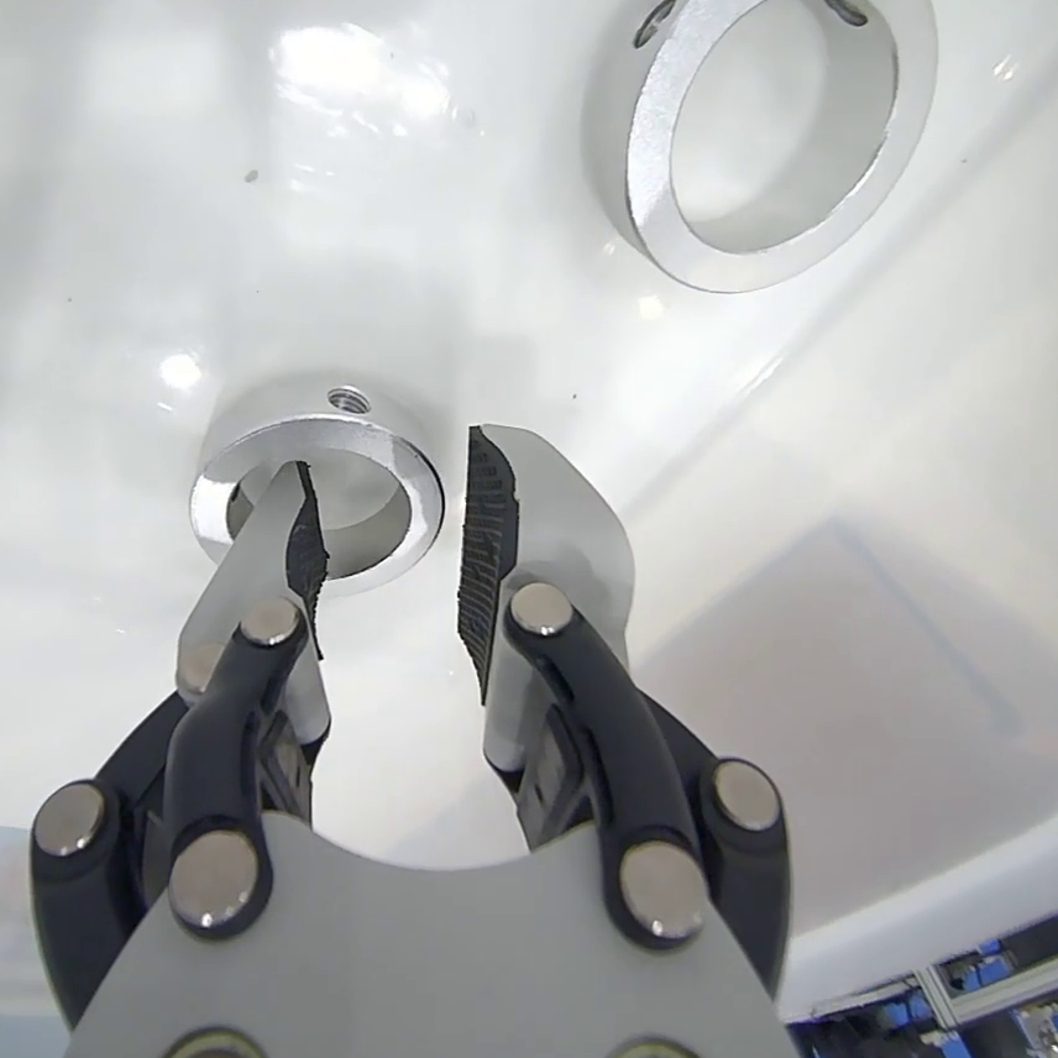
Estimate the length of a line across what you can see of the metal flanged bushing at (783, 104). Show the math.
Actual size ≈ 5.2 cm
Edge pixels: (589, 154), (936, 65)
Apparent size = sqrt((936 - 589)^2 + (154 - 65)^2) = 358 px
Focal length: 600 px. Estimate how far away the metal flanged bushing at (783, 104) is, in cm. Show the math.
Distance = focal length * actual size / apparent size = 600 * 5.2 / 358 = 8.7 cm
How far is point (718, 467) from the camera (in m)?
0.150
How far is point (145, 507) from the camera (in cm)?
13.0
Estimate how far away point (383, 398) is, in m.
0.120
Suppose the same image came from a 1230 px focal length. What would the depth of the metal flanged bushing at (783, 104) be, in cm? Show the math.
Distance = focal length * actual size / apparent size = 1230 * 5.2 / 358 = 17.9 cm
